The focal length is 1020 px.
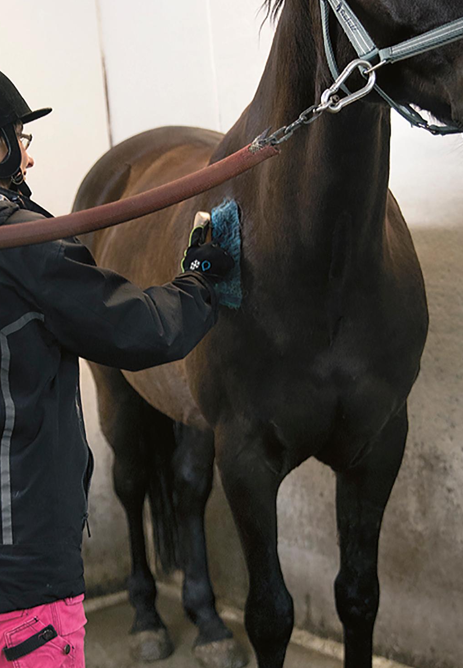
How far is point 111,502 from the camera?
12.6 feet

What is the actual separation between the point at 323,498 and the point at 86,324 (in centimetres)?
182

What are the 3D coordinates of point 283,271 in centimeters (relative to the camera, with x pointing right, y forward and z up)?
(10, 199, 12)

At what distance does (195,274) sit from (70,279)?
39 cm

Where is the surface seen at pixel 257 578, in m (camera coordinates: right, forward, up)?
(0.05, 2.14, -0.52)

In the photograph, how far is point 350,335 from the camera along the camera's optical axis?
2028mm

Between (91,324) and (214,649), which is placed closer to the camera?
(91,324)

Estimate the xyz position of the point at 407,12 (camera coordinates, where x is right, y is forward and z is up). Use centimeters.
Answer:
(25, 154, 47)

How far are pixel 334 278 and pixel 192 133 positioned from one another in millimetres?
1313

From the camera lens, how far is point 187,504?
331 centimetres

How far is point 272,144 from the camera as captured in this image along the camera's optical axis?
1.74 meters

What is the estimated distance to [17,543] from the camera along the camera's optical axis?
1421 millimetres

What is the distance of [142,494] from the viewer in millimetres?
3347

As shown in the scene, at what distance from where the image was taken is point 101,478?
3842 mm

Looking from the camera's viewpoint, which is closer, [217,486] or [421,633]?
[421,633]

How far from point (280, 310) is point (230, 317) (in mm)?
116

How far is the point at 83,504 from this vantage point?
1.55 meters

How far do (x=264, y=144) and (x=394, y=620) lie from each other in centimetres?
164

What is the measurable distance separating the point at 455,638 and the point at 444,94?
165 cm

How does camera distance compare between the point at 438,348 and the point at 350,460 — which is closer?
the point at 350,460

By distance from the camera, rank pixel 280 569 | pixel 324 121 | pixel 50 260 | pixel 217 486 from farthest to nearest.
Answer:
1. pixel 217 486
2. pixel 280 569
3. pixel 324 121
4. pixel 50 260

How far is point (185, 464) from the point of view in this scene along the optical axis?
3.28 m

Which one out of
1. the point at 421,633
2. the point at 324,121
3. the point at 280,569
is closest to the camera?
the point at 324,121
